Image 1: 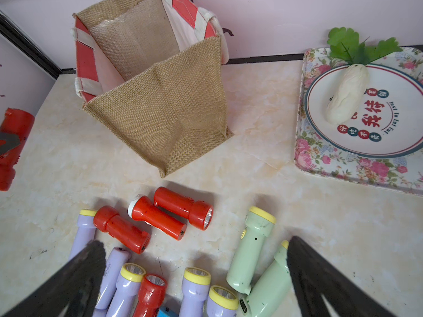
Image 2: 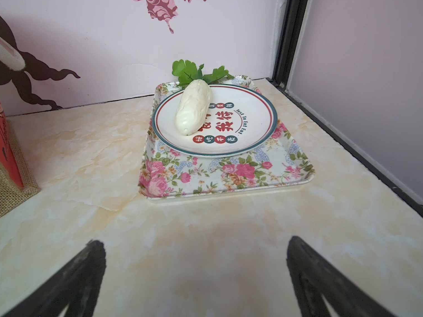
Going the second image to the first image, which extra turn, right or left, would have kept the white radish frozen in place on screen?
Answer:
Right
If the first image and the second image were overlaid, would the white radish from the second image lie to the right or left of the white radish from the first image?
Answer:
Left
